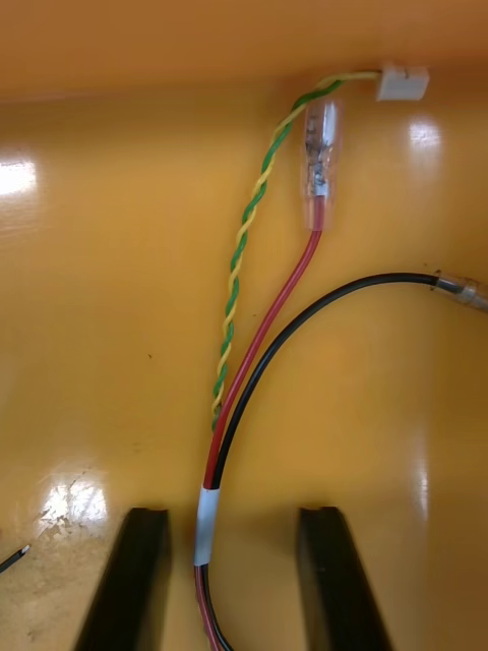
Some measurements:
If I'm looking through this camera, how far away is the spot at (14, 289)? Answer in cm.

8.6 cm

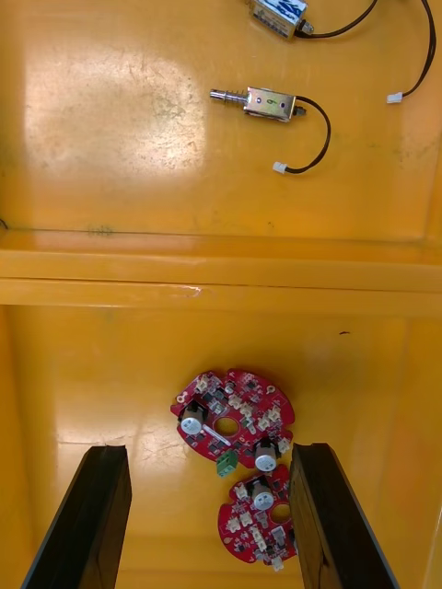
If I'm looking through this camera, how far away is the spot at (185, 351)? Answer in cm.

27.5 cm

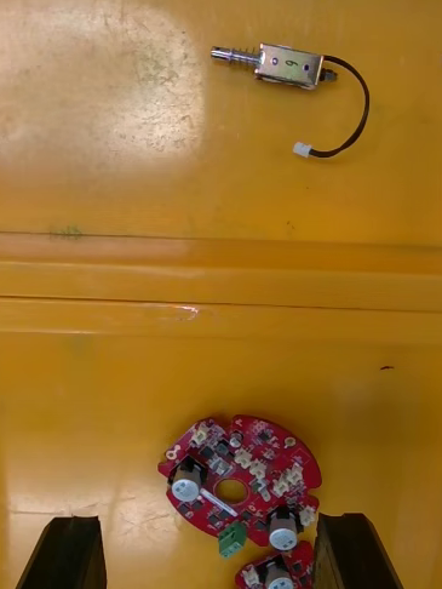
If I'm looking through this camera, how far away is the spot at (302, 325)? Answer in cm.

19.7 cm

